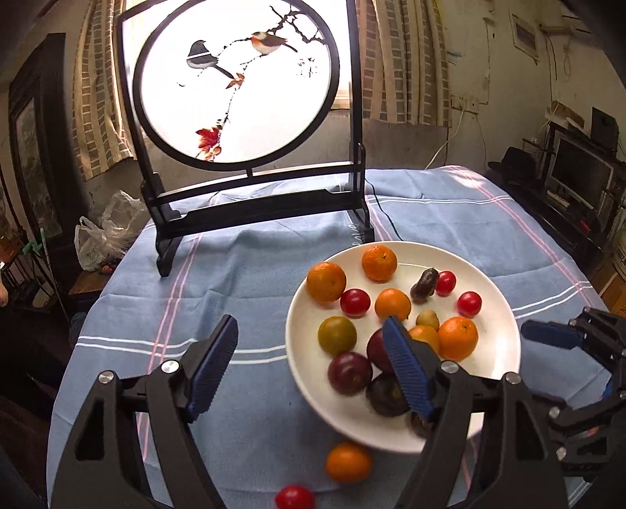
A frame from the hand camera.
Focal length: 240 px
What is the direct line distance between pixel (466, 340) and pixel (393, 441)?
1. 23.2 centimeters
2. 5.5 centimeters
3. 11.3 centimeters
3
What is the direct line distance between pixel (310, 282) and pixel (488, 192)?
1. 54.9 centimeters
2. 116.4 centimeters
1
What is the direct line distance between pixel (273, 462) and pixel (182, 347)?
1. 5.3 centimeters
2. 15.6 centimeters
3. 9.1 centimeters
2
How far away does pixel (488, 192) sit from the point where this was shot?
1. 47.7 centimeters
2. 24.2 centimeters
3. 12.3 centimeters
1
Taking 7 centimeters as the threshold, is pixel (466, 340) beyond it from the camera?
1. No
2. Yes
2
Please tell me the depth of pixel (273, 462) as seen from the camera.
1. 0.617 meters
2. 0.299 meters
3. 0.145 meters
3
